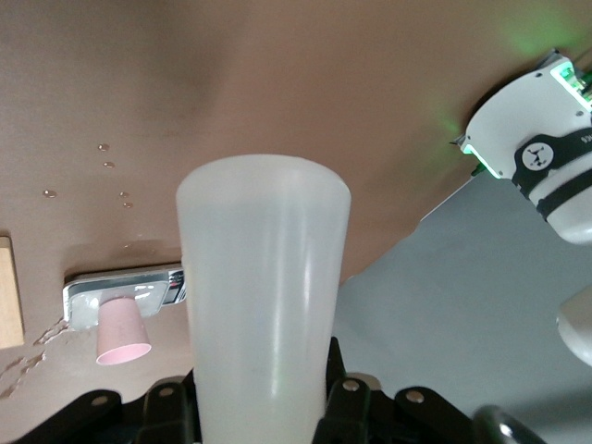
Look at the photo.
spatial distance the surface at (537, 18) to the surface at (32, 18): 520 mm.
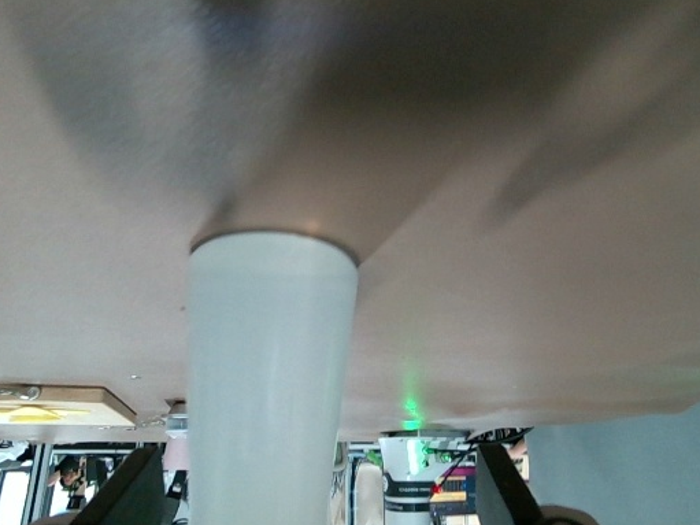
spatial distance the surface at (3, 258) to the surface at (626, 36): 231 mm.
